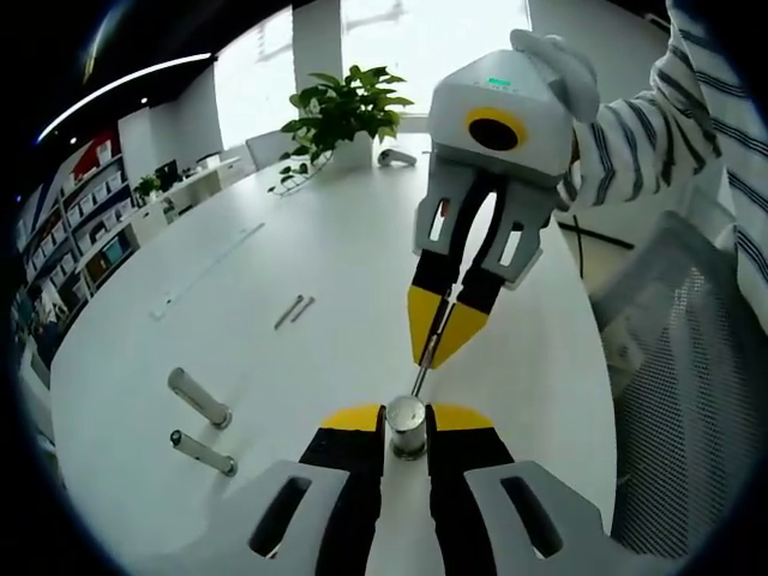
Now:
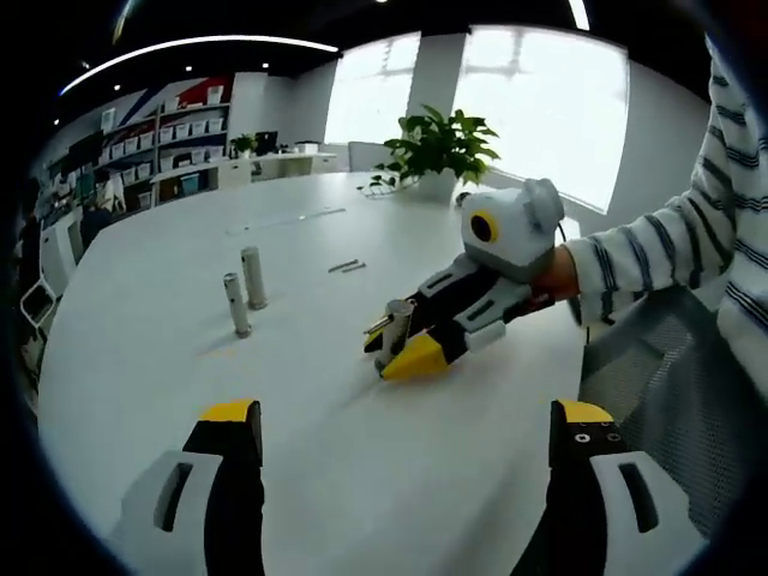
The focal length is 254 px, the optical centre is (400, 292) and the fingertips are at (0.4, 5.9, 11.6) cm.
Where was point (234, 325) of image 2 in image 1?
[215, 469]
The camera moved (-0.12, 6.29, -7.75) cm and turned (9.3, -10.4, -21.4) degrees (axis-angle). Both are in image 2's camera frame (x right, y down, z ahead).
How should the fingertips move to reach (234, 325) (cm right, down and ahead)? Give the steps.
Match in image 1: (215, 469)
Lens distortion: too large to triangulate
Depth by eye ≈ 21.7 cm
Right of the camera ≈ -16.9 cm
Down from the camera ≈ 3.4 cm
From the fingertips = (right, down, depth) − fingertips = (-16.9, 3.4, 21.7) − (0.4, 5.9, 11.6) = (-17.3, -2.5, 10.1) cm
Would closing now pinch that exact spot? no
